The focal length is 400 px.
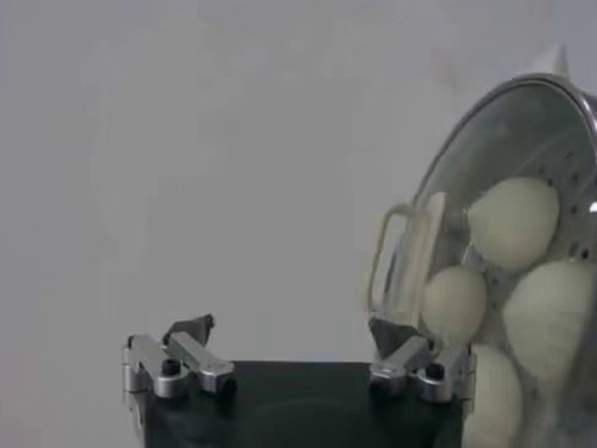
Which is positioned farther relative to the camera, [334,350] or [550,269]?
[334,350]

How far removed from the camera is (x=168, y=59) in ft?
2.057

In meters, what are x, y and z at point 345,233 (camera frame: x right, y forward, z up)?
(0.072, 0.626, -0.014)

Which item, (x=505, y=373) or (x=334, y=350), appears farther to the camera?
(x=334, y=350)

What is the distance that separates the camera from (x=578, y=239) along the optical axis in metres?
0.315

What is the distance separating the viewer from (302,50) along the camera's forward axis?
63.5 cm

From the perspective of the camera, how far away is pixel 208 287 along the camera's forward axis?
0.613 metres

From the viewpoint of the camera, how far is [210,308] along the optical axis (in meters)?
0.610

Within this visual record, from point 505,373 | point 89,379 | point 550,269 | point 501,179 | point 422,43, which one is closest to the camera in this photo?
point 550,269

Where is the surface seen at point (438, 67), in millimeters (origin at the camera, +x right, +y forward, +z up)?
(224, 654, 251)

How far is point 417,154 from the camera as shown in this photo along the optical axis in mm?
638

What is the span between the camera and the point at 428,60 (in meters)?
0.654

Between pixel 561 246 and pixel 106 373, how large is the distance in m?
0.610

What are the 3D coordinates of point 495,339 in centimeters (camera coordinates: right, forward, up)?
(17.5, 36.4, -10.2)

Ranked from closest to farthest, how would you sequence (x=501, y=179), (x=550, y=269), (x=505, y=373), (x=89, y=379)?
(x=550, y=269) < (x=505, y=373) < (x=501, y=179) < (x=89, y=379)

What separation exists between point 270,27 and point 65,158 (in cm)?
38.7

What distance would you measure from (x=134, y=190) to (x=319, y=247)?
0.999ft

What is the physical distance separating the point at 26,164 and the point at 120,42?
0.806 ft

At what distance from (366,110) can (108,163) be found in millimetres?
417

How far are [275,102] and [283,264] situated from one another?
0.832ft

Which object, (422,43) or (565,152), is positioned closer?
(565,152)

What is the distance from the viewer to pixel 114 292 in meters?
0.606

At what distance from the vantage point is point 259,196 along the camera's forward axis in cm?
62.4
